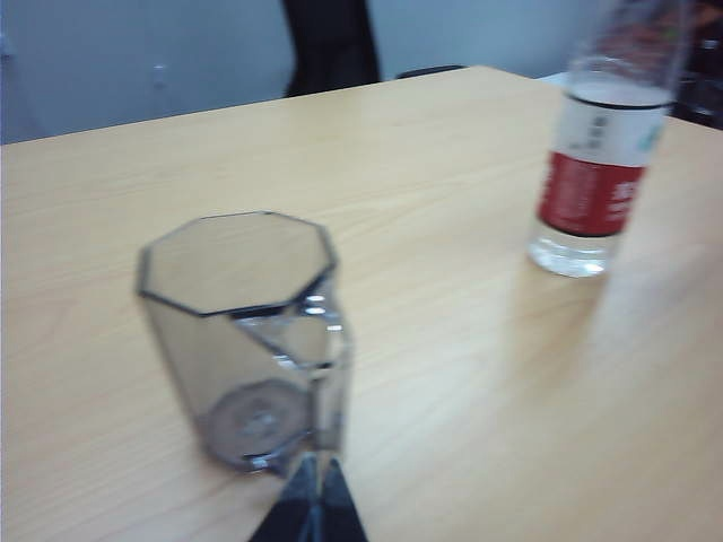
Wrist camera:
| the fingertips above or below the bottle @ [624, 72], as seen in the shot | Below. |
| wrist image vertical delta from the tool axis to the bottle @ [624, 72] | Up by 35 mm. |
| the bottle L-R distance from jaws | Right by 155 mm. |
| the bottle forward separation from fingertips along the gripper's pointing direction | 257 mm. |
